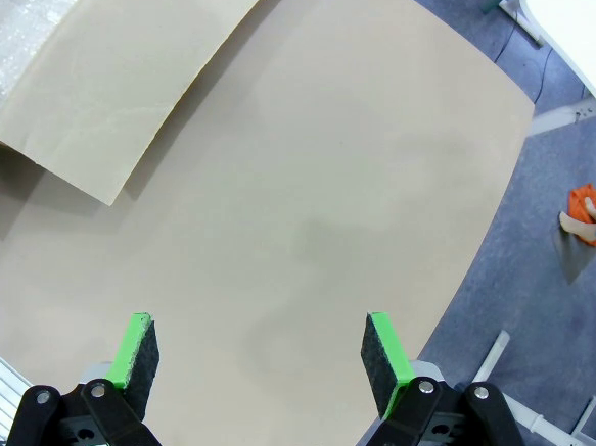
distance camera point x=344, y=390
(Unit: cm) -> 34.8 cm
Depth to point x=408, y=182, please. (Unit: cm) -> 36.0 cm
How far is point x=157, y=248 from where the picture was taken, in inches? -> 12.7 in
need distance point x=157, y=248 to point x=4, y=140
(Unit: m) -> 0.170 m
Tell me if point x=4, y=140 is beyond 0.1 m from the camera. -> yes
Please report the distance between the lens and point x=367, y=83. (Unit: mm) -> 356 mm
